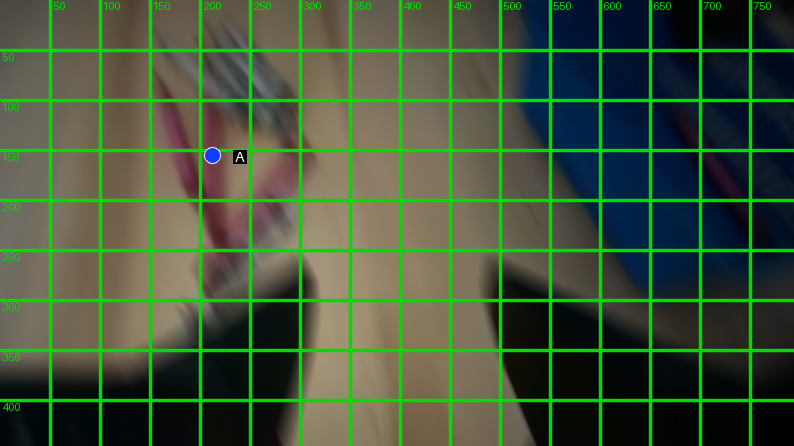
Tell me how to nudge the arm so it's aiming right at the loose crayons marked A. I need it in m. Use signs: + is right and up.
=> (-0.091, 0.005)
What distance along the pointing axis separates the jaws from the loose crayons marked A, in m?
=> 0.129
